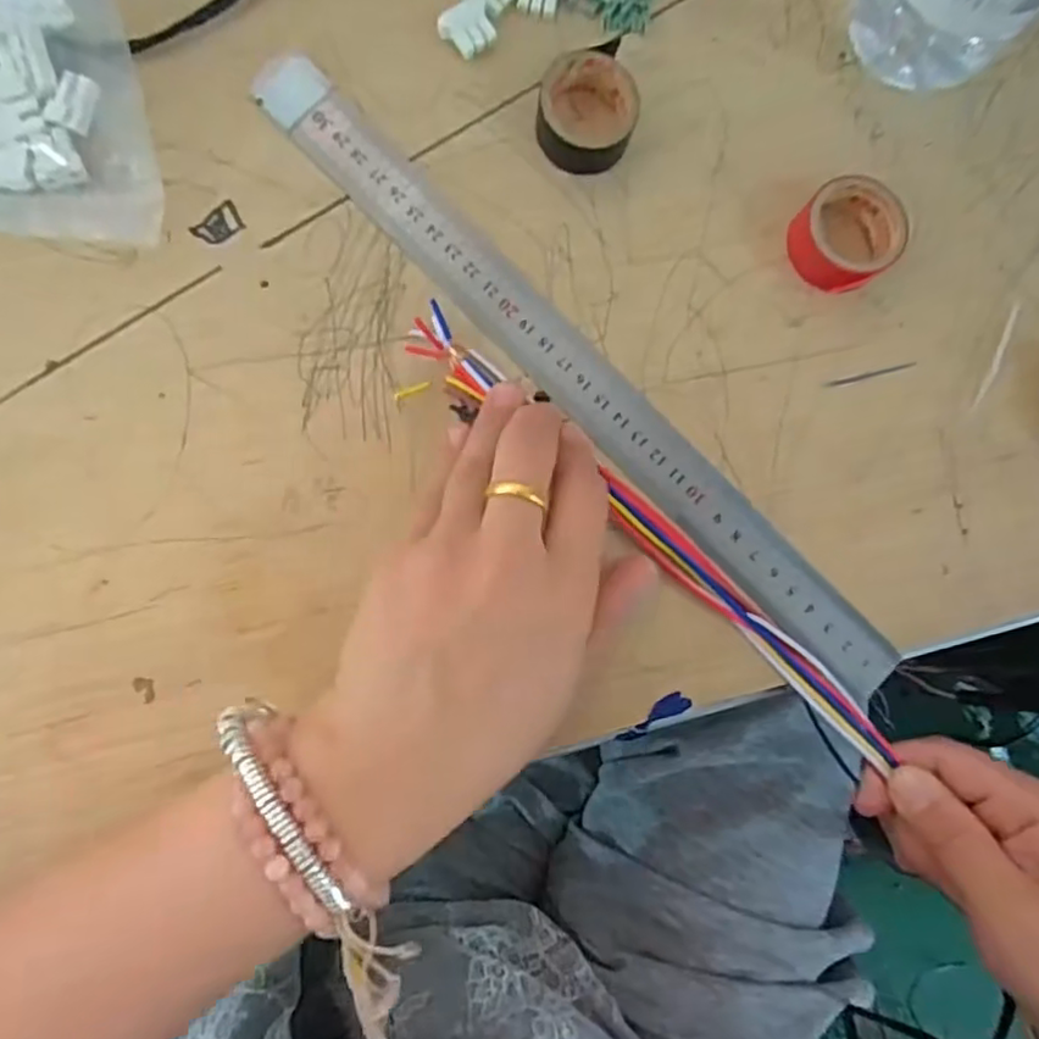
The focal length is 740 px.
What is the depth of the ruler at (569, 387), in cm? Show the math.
Opposite edges: (268, 69), (879, 680)
True size ≈ 32.1 cm
Size in the image = √((879 − 268)² + (680 − 69)²) = 864 px
Depth = focal length × true size / size in the image = 740 × 32.1 / 864 = 27.5 cm
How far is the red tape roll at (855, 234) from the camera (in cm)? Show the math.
Opposite edges: (786, 234), (909, 234)
True size ≈ 4.7 cm
Size in the image = 909 − 786 = 123 px
Depth = focal length × true size / size in the image = 740 × 4.7 / 123 = 28.3 cm
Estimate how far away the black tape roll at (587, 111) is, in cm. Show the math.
Opposite edges: (590, 48), (590, 175)
True size ≈ 4.7 cm
Size in the image = 175 − 48 = 127 px
Depth = focal length × true size / size in the image = 740 × 4.7 / 127 = 27.4 cm
